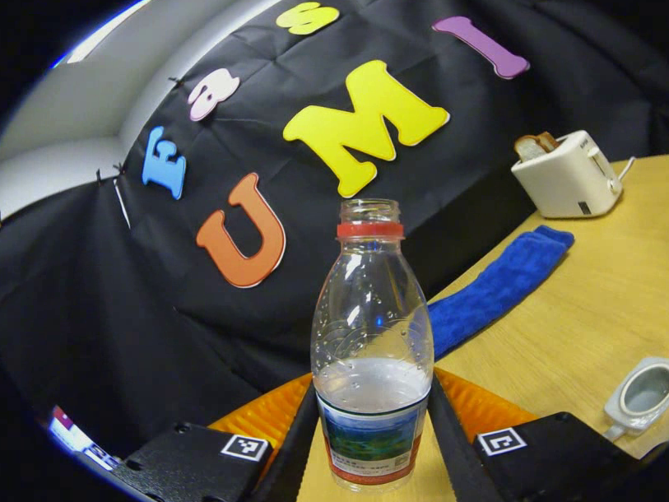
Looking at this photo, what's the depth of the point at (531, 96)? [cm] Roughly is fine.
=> Close to 41 centimeters.
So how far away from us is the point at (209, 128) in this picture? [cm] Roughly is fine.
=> That's 67 centimeters.
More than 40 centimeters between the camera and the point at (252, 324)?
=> yes
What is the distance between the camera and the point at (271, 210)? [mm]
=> Roughly 622 millimeters from the viewpoint.
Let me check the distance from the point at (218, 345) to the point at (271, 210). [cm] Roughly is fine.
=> Estimated: 50 centimeters.
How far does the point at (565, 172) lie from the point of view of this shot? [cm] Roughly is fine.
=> It's 30 centimeters away.
